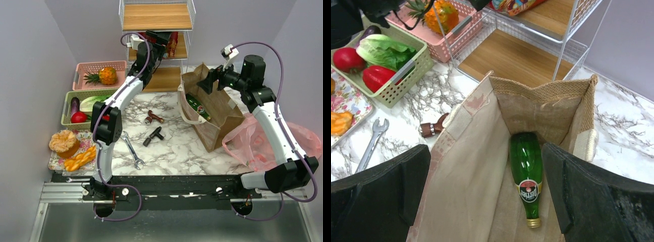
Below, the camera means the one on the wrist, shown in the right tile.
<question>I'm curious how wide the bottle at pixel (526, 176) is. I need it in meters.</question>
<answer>To fit around the bottle at pixel (526, 176), the fingers should spread 0.056 m.</answer>
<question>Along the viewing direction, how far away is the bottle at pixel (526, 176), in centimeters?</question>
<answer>From the lens, the bottle at pixel (526, 176) is about 39.5 cm away.</answer>
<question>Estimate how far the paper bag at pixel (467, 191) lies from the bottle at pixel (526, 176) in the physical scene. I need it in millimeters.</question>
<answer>The estimated distance from the paper bag at pixel (467, 191) to the bottle at pixel (526, 176) is 129 mm.</answer>
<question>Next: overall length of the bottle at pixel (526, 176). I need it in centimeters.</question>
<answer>Measured along its longest side, the bottle at pixel (526, 176) is about 18.7 cm.</answer>
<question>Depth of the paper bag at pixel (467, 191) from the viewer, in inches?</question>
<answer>The range from the camera to the paper bag at pixel (467, 191) is 12.8 in.</answer>
